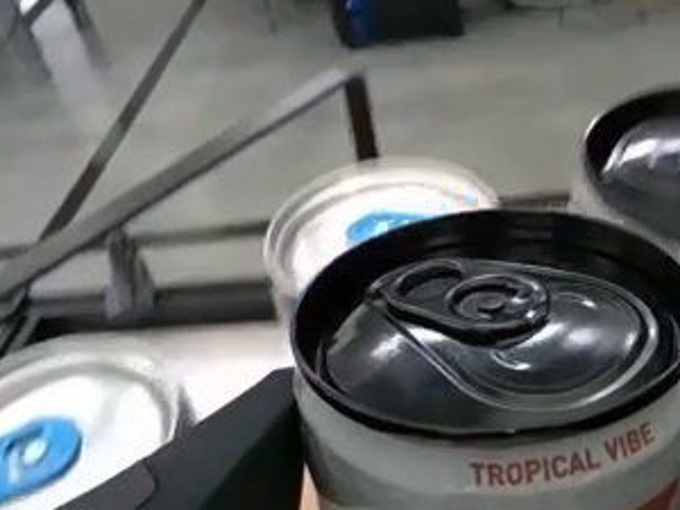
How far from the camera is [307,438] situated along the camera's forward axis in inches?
3.59

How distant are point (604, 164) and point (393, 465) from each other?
0.071 meters

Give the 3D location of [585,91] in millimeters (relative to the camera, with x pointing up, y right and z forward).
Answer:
(533, 804, 2335)

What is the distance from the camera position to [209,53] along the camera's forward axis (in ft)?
10.929

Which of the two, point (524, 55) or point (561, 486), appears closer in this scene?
point (561, 486)

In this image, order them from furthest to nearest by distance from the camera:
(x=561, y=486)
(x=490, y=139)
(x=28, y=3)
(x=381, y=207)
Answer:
(x=28, y=3) > (x=490, y=139) > (x=381, y=207) > (x=561, y=486)

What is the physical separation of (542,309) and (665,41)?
9.045 feet

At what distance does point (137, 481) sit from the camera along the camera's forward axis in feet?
0.238

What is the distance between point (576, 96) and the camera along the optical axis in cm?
233.4

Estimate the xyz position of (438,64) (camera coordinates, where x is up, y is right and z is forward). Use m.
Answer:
(0.715, 0.376, 2.752)

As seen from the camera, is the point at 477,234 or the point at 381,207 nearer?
the point at 477,234

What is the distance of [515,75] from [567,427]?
2601 mm

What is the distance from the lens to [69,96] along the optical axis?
127.98 inches

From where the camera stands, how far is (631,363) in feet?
0.262

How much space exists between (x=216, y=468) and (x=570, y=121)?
2.307 m

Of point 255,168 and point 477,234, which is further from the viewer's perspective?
point 255,168

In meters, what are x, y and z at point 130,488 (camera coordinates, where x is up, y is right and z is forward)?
(-0.022, -0.020, 0.071)

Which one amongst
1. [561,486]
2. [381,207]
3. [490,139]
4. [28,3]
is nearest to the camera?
[561,486]

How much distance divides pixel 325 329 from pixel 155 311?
0.327 meters

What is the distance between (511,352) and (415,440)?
1.7 cm

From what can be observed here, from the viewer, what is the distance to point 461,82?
8.496 ft

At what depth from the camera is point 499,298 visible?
9.1 cm

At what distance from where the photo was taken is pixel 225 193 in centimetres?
235.2
